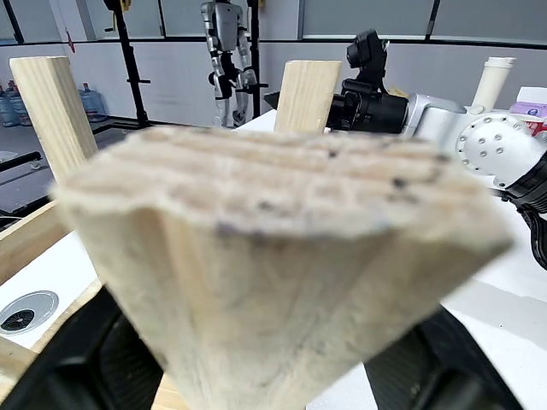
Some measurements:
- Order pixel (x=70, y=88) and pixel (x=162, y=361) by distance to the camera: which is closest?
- pixel (x=162, y=361)
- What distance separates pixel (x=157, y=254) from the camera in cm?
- 4.0 centimeters
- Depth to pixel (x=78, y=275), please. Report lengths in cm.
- 32.4 centimeters
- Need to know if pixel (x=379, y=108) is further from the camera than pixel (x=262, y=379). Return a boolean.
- true
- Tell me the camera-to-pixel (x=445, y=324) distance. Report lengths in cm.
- 5.7 centimeters
